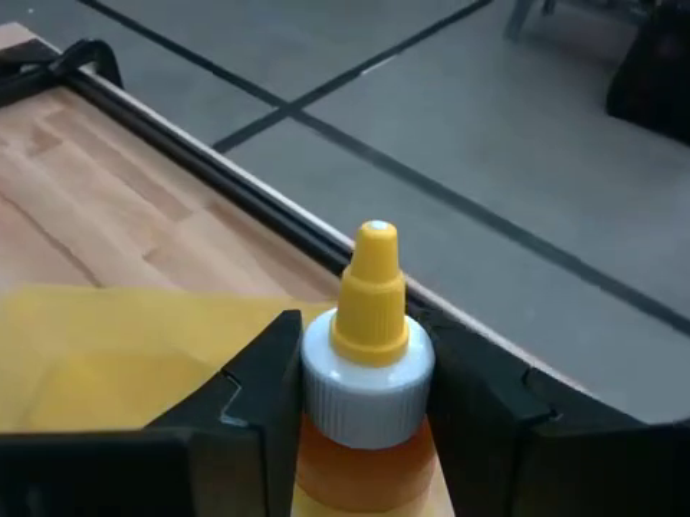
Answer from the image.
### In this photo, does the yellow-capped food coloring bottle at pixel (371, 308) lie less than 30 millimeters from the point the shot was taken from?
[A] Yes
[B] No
B

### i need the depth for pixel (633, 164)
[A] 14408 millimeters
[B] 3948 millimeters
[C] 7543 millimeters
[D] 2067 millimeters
D

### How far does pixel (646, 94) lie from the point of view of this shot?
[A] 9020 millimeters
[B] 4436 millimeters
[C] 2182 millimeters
C

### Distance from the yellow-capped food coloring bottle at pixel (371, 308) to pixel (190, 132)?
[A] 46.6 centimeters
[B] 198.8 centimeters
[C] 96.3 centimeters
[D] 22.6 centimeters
B

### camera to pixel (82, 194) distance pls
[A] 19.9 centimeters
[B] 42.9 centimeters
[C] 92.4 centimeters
B

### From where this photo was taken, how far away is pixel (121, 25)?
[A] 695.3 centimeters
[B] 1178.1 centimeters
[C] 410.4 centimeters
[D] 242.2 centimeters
D

